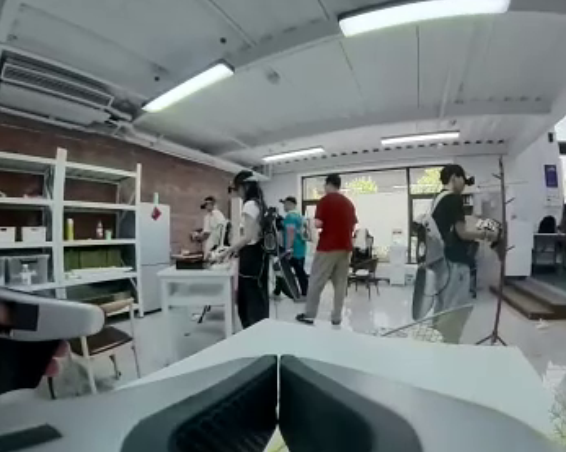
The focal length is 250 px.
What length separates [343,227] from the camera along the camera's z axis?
2714mm

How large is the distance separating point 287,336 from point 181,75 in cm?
307.8

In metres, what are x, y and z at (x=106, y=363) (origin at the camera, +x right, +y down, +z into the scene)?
(-1.509, 1.149, 1.661)

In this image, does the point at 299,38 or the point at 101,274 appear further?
the point at 101,274

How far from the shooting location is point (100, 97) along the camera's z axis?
253.4 centimetres

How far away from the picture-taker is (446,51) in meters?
2.030

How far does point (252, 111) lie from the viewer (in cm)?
364.8

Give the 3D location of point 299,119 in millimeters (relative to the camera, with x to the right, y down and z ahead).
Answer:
(269, -1762, 3951)

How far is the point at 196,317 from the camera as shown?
2910 mm

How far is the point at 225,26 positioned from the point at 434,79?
96.41 inches

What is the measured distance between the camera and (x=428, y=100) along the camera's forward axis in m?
3.034

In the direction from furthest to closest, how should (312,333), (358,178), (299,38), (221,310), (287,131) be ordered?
(358,178) > (287,131) > (221,310) > (299,38) > (312,333)

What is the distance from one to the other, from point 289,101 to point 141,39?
206.6 cm

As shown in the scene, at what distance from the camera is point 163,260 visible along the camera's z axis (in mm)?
3345

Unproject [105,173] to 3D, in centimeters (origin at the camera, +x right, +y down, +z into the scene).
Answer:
(-232.3, -71.2, 281.9)

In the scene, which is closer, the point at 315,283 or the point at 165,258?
the point at 315,283

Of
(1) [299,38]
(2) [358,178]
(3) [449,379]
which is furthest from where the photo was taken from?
(2) [358,178]

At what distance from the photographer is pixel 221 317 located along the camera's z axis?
2.952m

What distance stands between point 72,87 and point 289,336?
3528 mm

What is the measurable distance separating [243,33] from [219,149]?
312.2cm

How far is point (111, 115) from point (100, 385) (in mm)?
3236

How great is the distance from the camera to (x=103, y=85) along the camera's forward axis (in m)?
2.455

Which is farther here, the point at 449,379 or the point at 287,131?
the point at 287,131
